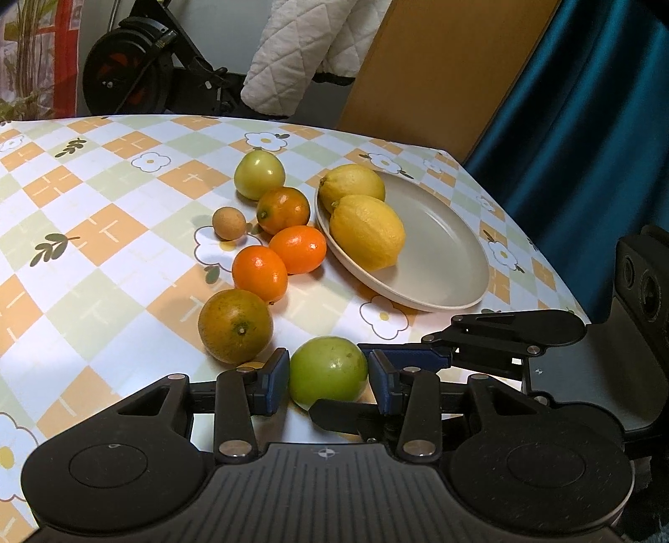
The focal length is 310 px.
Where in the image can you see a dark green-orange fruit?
(235, 326)

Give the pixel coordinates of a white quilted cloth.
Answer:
(301, 54)

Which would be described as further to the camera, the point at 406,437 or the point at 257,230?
the point at 257,230

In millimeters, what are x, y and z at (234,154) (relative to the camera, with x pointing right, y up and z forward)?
(-105, 147, 325)

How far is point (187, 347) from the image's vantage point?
17.5 cm

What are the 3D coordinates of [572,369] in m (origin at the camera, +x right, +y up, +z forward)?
(0.116, -0.041, 0.109)

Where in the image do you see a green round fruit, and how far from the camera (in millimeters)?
[328, 372], 151 millimeters

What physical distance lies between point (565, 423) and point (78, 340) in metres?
0.231

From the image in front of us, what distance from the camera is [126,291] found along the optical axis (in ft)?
0.591

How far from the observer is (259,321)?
162mm

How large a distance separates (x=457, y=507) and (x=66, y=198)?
1.074ft

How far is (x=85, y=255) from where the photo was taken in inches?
7.13

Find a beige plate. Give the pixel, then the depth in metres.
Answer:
(443, 259), 0.313 metres

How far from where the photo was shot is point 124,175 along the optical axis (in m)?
0.247

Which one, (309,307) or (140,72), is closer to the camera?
(309,307)

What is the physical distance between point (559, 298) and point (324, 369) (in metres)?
0.422

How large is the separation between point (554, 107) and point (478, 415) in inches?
27.58

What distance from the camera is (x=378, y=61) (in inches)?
20.33

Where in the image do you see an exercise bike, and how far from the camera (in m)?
(126, 75), 0.765 m

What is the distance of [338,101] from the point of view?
1.079 m

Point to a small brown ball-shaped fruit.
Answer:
[229,224]

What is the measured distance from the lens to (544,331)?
0.142 meters
